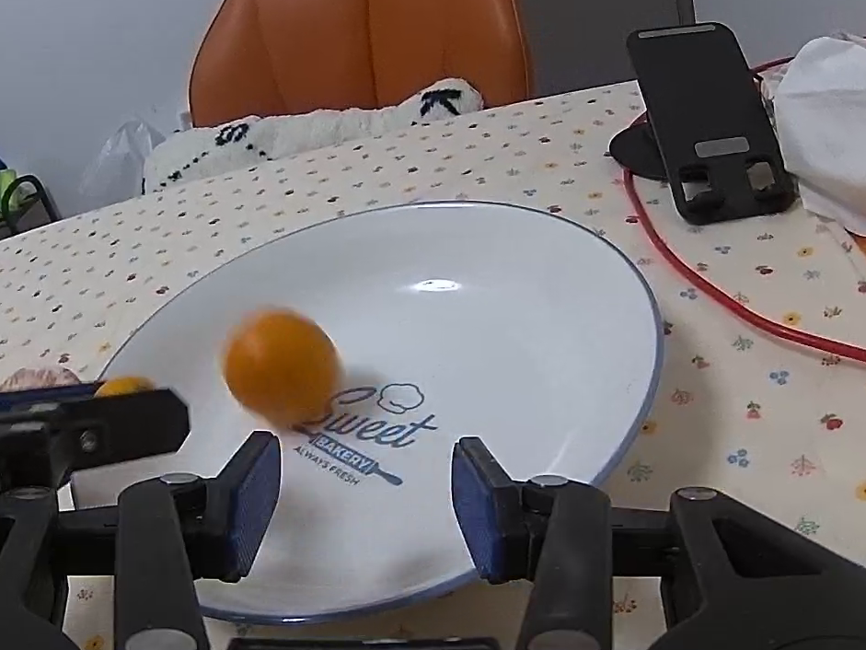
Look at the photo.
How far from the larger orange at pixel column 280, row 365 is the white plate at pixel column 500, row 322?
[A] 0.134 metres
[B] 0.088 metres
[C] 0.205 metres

B

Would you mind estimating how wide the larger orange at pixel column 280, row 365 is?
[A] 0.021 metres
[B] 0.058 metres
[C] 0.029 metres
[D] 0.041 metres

D

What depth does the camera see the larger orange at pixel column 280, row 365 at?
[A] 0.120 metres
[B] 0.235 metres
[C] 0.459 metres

B

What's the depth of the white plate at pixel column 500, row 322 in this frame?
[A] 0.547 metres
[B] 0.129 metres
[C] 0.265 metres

C

